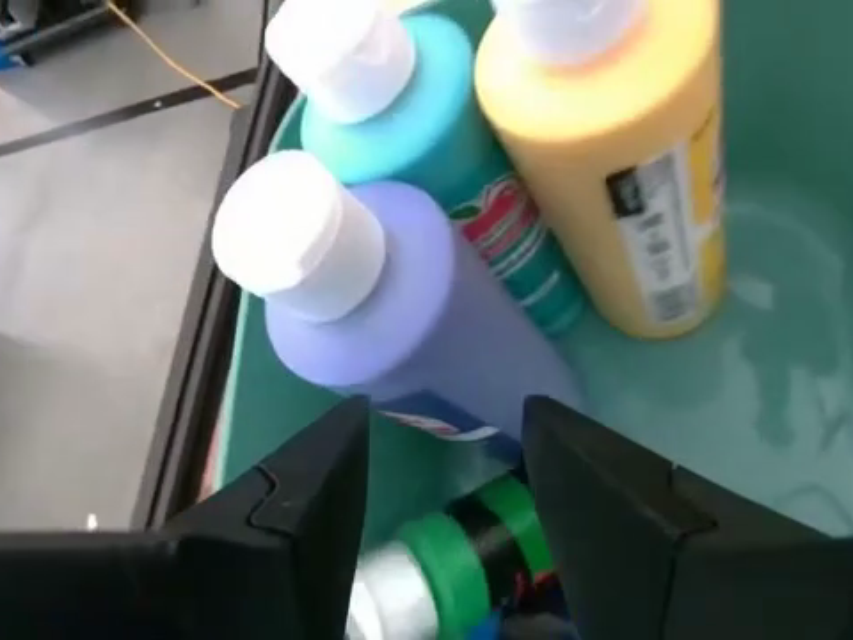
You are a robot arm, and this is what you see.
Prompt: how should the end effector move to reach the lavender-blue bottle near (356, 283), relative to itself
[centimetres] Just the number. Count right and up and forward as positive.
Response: (-1.8, +2.5, +0.9)

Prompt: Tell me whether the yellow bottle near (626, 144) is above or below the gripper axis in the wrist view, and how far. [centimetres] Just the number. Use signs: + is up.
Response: +5.0

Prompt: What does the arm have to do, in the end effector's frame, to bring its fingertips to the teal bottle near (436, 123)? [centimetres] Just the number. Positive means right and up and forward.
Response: (-0.2, +5.4, +4.1)

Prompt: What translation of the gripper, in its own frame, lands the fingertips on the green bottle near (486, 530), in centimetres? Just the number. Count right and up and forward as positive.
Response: (+1.9, -7.2, +5.7)

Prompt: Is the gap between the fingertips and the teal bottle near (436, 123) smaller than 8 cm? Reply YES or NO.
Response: YES

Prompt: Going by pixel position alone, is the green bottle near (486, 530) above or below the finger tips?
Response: below

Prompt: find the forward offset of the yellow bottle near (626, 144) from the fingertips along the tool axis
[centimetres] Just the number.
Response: 2.8

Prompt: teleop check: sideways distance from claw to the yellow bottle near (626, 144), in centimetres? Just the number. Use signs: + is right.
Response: +3.7

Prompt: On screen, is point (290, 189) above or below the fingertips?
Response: above

